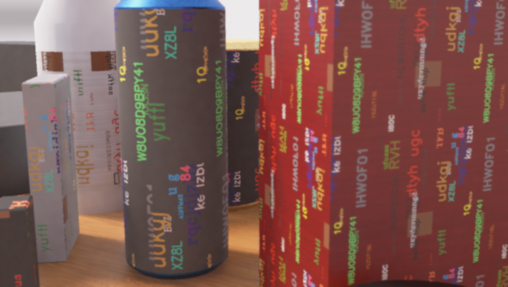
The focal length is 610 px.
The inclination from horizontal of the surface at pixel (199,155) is 90 deg.
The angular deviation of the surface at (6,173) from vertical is 0 deg.
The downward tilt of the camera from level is 12 deg.
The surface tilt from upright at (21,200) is 90 deg.
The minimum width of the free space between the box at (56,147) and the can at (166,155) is 3.2 centimeters.
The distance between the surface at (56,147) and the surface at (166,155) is 6.4 centimeters.
